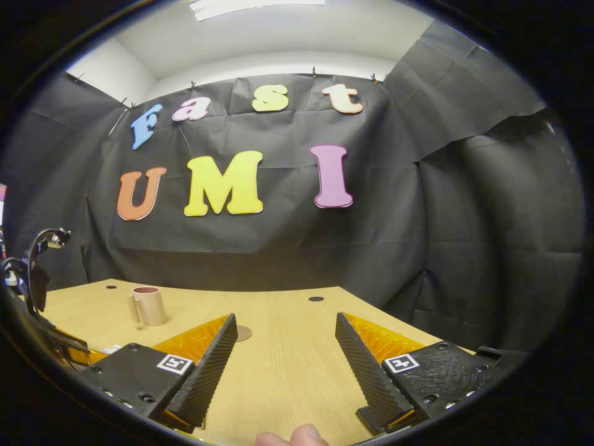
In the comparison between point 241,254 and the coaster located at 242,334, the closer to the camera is the coaster located at 242,334.
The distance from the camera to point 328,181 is 81.4 centimeters.
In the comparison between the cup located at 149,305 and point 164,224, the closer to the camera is the cup located at 149,305.
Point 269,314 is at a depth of 51.4 centimeters.
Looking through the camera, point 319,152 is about 83.4 centimeters away.
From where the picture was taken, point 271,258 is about 78.9 centimeters away.
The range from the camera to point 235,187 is 82.2 centimeters.
